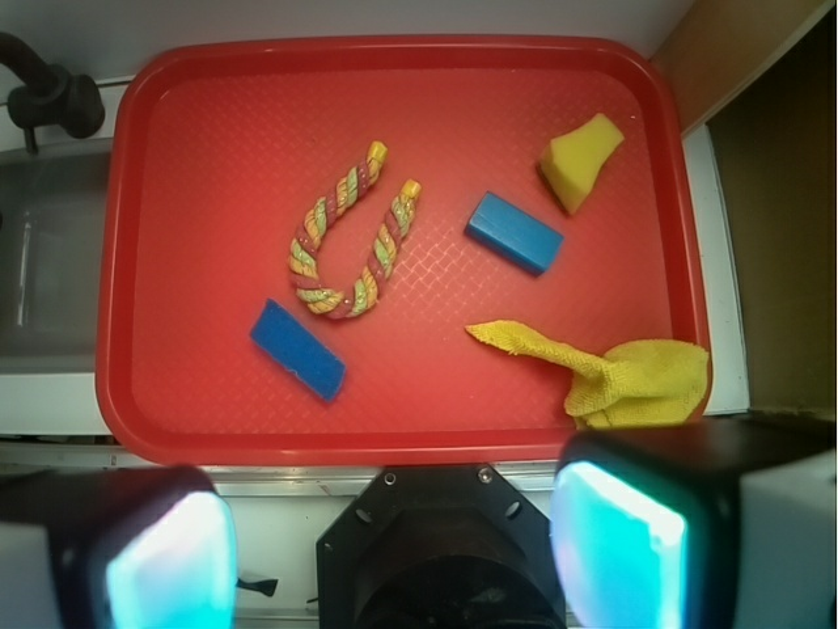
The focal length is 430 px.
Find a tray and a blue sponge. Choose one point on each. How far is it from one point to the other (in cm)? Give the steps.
Tray: at (523, 105), depth ≈ 30.1 cm
Blue sponge: at (297, 349), depth ≈ 26.4 cm
Offset in the image plane ≈ 22.7 cm
Depth offset = 30.1 − 26.4 = 3.7 cm
Distance = √(offset in the image plane² + depth offset²) = √(22.7² + 3.7²) = 23.0 cm
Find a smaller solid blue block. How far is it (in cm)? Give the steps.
Location: (513, 233)
Opposite edges: (474, 211), (554, 258)
Size in the image = √((554 − 474)² + (258 − 211)²) = 93 px
Real size ≈ 6.0 cm
Distance from the camera = focal length × real size ÷ size in the image = 430 × 6.0 ÷ 93 = 27.7 cm
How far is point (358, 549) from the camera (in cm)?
25.0
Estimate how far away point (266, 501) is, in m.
0.271
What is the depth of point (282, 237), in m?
0.288
